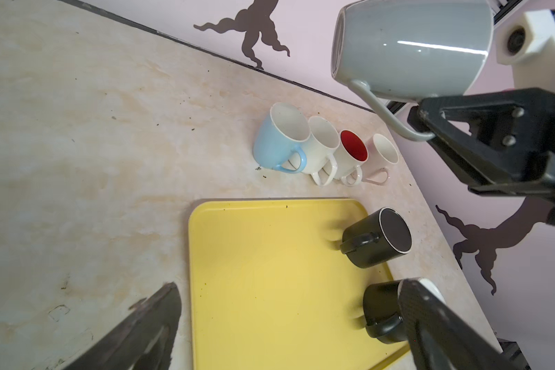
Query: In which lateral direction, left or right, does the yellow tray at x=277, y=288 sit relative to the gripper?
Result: I'd say left.
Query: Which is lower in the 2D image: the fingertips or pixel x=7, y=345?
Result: In the 2D image, pixel x=7, y=345 appears lower than the fingertips.
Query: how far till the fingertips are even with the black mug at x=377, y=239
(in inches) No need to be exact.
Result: Estimated 9 in.
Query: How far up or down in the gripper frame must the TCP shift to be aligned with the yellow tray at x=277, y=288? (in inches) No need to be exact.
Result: Move 9 in down.
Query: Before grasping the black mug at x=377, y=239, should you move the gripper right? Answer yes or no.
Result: Yes.
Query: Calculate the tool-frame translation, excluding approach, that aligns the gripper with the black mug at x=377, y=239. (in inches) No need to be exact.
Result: Move the gripper 6 in right and 8 in down.
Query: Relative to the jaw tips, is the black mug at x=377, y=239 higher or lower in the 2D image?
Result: The black mug at x=377, y=239 is higher in the 2D image.
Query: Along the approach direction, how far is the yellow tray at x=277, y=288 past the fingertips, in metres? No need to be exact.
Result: The yellow tray at x=277, y=288: 0.17 m.
